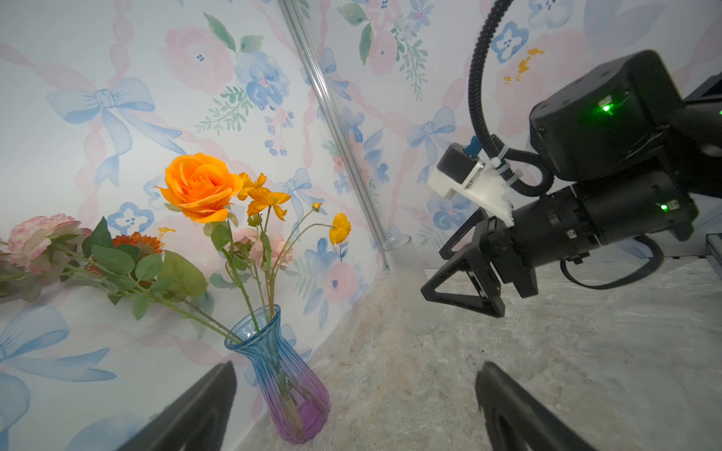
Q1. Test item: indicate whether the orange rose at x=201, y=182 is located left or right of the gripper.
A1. left

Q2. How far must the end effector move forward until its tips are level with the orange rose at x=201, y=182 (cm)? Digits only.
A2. 18.8

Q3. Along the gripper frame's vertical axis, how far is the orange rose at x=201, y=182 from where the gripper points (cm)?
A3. up 1.5

